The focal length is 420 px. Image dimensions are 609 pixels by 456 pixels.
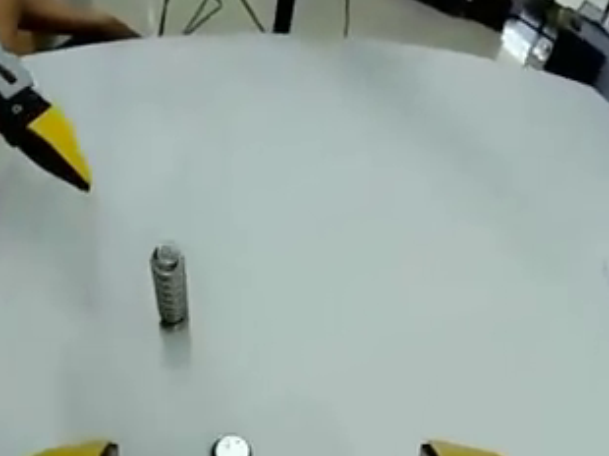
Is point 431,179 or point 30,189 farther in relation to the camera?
point 431,179

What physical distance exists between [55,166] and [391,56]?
0.517 metres

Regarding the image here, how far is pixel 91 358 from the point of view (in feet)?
0.628

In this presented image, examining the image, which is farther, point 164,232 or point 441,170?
point 441,170

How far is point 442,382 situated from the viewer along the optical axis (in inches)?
8.81

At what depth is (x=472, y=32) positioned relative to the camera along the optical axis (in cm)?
379.6

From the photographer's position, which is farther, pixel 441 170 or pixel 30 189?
pixel 441 170

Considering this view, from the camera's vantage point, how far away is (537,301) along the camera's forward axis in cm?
28.6

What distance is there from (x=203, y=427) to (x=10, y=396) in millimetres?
106

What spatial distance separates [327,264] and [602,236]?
34.2 cm

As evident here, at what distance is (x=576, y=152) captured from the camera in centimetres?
51.6

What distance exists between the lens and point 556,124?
22.29 inches

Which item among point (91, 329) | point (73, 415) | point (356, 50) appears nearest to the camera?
point (73, 415)

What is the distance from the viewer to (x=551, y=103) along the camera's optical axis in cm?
64.0

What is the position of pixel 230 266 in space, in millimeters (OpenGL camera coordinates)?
(-45, -23, -254)

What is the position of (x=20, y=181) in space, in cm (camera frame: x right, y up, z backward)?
(-22.2, 4.3, -27.4)

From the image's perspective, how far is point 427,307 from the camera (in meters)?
0.261

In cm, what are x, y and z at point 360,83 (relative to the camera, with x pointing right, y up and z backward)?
(7.0, 17.4, -48.0)

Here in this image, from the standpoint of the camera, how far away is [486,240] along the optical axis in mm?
324

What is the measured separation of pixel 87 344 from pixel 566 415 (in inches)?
12.02

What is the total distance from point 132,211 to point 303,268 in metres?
0.124

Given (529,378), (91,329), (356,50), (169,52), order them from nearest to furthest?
(91,329) < (529,378) < (169,52) < (356,50)

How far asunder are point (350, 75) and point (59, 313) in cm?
42.1
